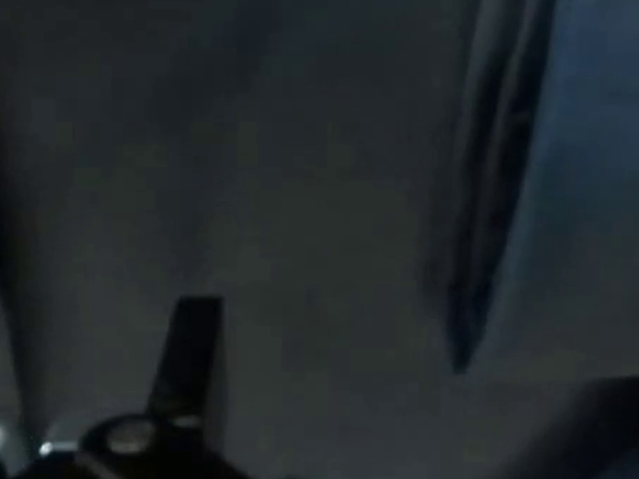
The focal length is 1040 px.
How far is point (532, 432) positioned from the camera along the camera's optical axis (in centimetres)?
19.0

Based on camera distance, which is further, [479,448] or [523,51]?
[479,448]

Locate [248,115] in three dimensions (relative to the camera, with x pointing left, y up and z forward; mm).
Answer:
(11, 20, 167)

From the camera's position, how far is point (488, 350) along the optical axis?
0.18 meters

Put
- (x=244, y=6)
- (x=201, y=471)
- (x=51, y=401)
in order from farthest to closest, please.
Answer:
(x=51, y=401), (x=244, y=6), (x=201, y=471)

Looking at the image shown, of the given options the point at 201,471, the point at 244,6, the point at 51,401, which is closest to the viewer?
the point at 201,471

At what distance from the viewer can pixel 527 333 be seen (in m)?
0.17

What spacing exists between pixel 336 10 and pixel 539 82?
0.112ft

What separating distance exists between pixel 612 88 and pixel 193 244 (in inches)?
2.85

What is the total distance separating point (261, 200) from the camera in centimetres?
17.3

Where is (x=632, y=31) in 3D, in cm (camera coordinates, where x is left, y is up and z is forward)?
(-4.7, 3.1, 15.5)

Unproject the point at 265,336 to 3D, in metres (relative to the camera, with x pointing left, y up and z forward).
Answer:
(0.009, -0.017, 0.182)

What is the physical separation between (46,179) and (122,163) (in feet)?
0.04

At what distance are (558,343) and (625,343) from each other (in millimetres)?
11

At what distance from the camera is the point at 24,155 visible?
169mm

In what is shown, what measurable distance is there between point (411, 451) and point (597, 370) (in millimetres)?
37

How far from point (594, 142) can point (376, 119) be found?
0.113 feet

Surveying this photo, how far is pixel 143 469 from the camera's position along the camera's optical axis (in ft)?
0.35

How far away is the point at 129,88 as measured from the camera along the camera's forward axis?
165 millimetres

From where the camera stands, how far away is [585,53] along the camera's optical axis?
0.515ft

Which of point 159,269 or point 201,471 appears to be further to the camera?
point 159,269

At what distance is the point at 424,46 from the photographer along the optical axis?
0.16 metres
